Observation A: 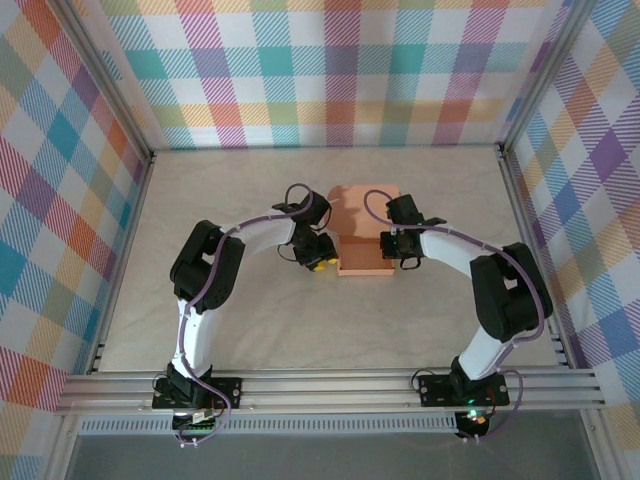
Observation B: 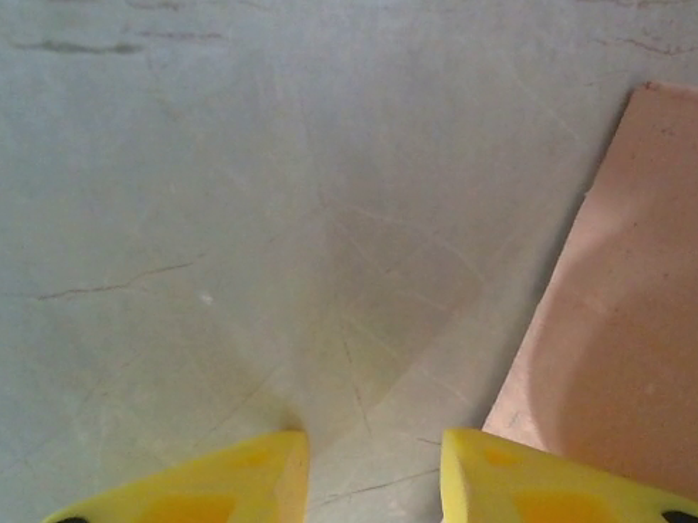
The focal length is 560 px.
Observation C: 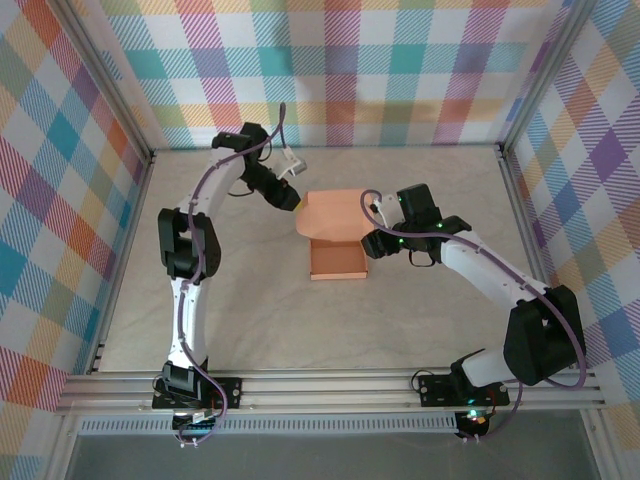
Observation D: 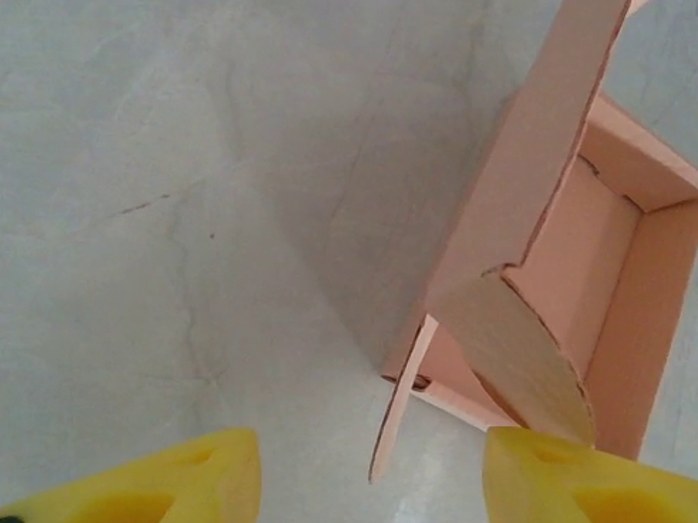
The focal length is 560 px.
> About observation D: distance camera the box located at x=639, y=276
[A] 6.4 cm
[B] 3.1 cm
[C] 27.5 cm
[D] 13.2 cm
[C] 27.5 cm
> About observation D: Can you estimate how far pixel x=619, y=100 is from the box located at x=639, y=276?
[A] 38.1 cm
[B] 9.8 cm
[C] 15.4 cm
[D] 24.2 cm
[B] 9.8 cm
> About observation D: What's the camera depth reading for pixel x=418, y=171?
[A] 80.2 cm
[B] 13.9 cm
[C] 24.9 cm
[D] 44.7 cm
[C] 24.9 cm
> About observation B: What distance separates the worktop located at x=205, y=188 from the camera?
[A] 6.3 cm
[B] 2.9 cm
[A] 6.3 cm
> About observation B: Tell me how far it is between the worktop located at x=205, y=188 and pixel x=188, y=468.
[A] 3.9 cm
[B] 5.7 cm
[A] 3.9 cm
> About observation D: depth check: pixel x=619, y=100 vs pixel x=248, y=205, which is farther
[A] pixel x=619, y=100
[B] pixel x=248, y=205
[A] pixel x=619, y=100
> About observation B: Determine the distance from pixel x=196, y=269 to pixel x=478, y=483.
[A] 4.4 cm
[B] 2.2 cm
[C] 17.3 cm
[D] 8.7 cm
[A] 4.4 cm
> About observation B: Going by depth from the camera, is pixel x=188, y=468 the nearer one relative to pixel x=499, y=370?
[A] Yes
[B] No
[A] Yes
